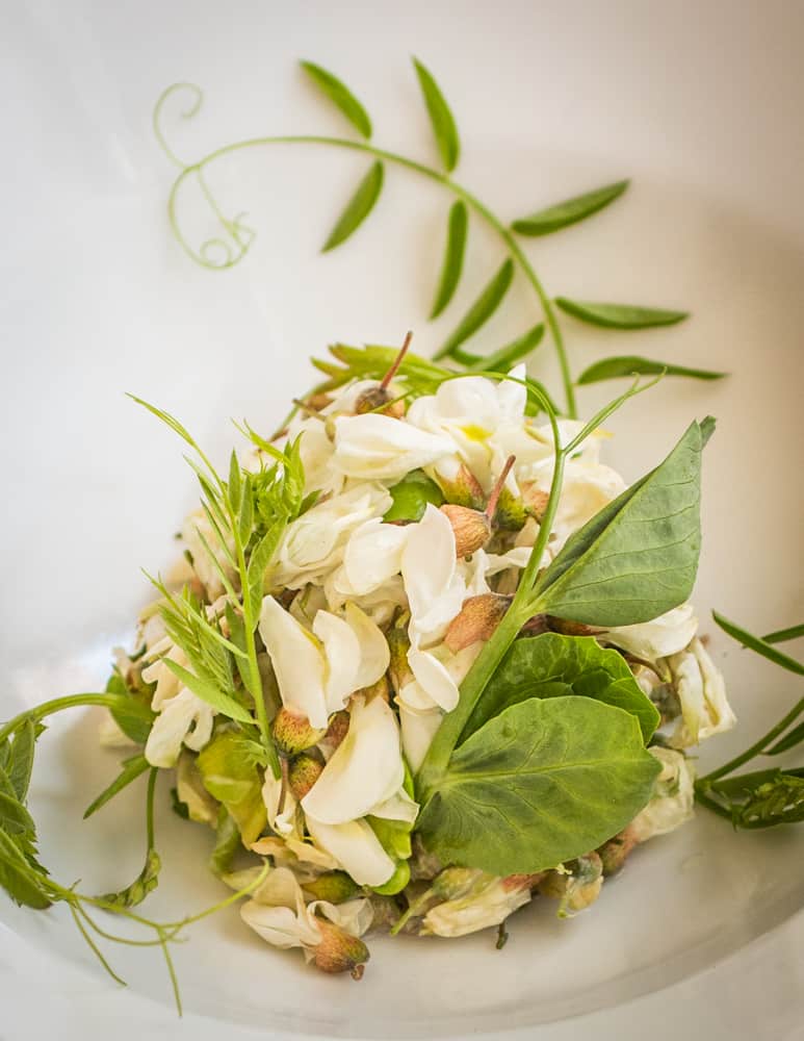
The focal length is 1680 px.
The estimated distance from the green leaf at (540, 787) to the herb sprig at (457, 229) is 10.6 centimeters.
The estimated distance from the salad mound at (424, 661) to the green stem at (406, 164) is 10.5 centimeters.
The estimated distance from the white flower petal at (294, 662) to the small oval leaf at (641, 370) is 8.6 centimeters.
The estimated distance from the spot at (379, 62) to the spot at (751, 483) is 8.9 centimeters.
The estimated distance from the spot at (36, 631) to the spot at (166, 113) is 8.6 centimeters.
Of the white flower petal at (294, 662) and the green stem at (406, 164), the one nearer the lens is the white flower petal.
